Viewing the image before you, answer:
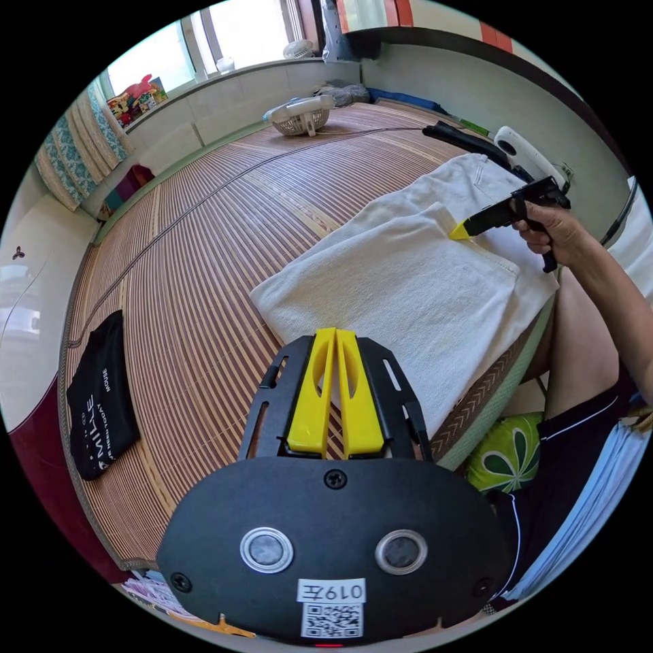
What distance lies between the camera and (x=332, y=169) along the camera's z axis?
44.3 cm

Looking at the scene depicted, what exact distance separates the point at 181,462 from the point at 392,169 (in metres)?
0.866

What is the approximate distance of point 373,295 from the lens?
248 millimetres

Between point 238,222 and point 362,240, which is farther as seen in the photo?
point 238,222

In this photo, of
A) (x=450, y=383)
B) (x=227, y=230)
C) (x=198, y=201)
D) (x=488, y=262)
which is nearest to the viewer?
(x=450, y=383)

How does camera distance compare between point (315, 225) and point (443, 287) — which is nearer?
point (443, 287)

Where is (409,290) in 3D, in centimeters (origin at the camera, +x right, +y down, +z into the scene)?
(11.3, -5.8, 25.4)

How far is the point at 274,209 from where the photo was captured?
389mm

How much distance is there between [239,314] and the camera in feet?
0.993

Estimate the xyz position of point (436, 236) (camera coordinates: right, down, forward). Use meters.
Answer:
(0.180, -0.161, 0.273)

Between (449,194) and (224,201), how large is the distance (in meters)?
0.629

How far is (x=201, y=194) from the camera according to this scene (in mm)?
514

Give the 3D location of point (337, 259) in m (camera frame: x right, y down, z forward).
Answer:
(0.009, -0.096, 0.247)

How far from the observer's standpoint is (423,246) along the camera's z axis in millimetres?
264

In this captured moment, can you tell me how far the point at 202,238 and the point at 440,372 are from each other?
0.584 m

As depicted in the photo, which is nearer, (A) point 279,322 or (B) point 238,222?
(A) point 279,322

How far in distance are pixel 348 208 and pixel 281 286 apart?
0.266m

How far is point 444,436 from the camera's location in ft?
0.769

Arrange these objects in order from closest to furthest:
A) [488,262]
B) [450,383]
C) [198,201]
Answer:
[450,383]
[488,262]
[198,201]

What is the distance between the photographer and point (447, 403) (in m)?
0.209

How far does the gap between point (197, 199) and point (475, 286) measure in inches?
34.33

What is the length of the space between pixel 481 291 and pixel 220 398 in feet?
1.505

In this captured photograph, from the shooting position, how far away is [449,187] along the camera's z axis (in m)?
0.359
